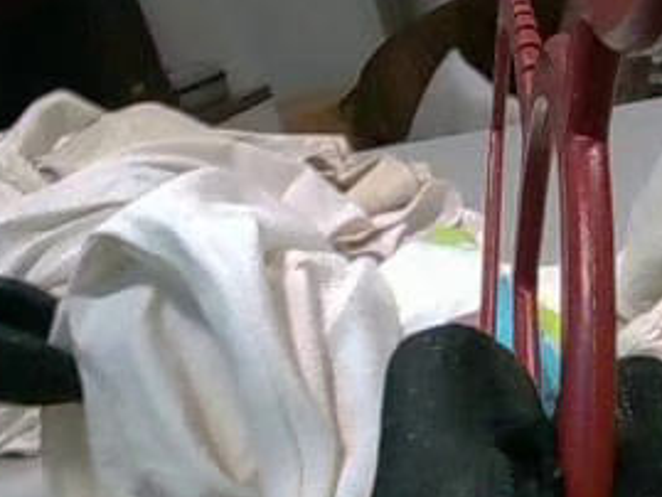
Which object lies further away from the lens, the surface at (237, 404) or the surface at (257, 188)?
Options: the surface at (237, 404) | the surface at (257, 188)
the surface at (257, 188)
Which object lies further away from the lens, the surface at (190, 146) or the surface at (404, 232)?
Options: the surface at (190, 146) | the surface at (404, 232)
the surface at (190, 146)
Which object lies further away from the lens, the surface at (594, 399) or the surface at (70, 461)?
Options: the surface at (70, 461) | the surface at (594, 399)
the surface at (70, 461)
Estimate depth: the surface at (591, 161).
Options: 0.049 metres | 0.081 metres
0.081 metres
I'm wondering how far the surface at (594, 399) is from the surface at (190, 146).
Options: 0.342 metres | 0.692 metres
0.692 metres
